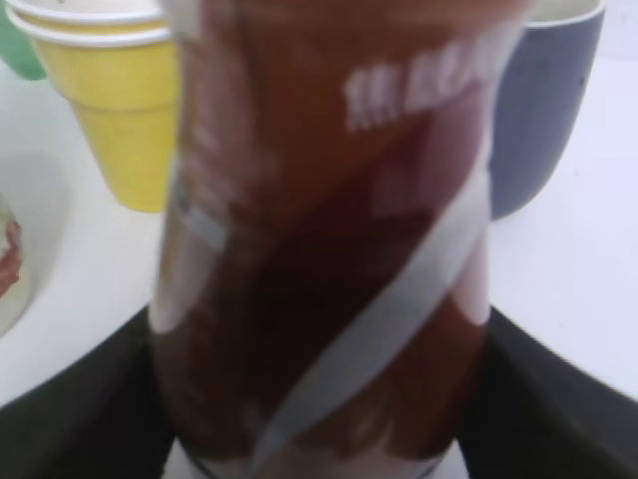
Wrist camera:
Give the depth of the spot at (76, 275) relative to the camera.
172 mm.
Check if the spot at (547, 113) is closer to camera than the spot at (62, 424). (yes/no)
No.
Estimate how far from the lens the spot at (173, 134) is.
168 mm.
Ranking the spot at (118, 444) and the spot at (10, 161) by distance from the camera, which comes out farther?
The spot at (10, 161).
